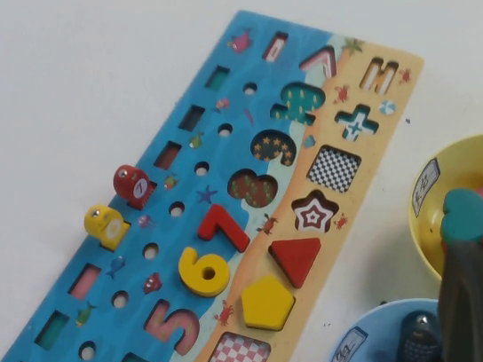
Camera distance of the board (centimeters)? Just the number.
48.2
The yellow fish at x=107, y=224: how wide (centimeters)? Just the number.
2.4
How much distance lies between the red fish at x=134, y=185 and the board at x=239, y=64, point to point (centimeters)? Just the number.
15.2
